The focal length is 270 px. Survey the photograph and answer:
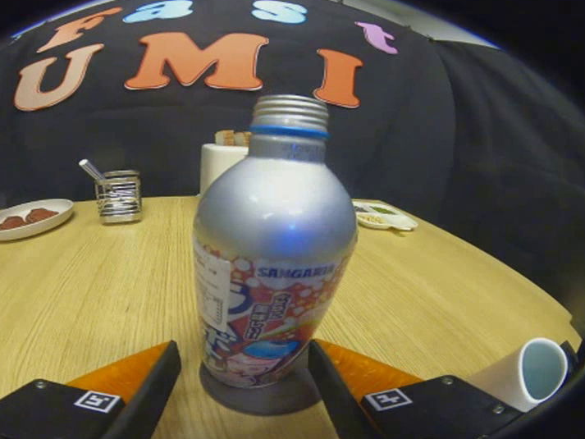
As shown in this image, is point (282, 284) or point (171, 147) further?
point (171, 147)

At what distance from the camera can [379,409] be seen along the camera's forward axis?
62 mm

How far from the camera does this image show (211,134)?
56.0 cm

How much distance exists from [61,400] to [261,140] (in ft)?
0.419

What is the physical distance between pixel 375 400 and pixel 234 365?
0.235ft

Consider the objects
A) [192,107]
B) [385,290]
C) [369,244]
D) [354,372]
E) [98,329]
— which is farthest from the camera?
[192,107]

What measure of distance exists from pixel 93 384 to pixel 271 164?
12.2 cm

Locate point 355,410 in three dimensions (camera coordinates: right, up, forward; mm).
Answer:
(27, -73, 69)

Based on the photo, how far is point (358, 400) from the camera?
75 millimetres

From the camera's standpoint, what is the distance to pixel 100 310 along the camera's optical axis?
16.7 cm

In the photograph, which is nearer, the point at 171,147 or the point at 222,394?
the point at 222,394

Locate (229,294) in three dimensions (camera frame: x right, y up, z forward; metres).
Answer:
(-0.022, -0.031, 0.092)

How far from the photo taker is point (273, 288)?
8.8 cm

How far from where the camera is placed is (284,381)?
5.24 inches

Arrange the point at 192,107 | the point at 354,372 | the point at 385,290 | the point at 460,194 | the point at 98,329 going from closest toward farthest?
1. the point at 354,372
2. the point at 98,329
3. the point at 385,290
4. the point at 192,107
5. the point at 460,194

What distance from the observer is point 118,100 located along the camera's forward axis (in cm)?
45.1

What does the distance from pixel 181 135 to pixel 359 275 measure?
49.8 centimetres

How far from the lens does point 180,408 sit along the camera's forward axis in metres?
0.104

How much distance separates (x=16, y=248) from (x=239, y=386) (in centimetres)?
38.0

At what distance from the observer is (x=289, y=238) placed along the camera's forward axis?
0.082 m

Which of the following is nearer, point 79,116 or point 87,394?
point 87,394

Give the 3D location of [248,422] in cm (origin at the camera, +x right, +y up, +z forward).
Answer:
(-1.7, -12.5, 10.4)

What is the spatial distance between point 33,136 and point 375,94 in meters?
0.877
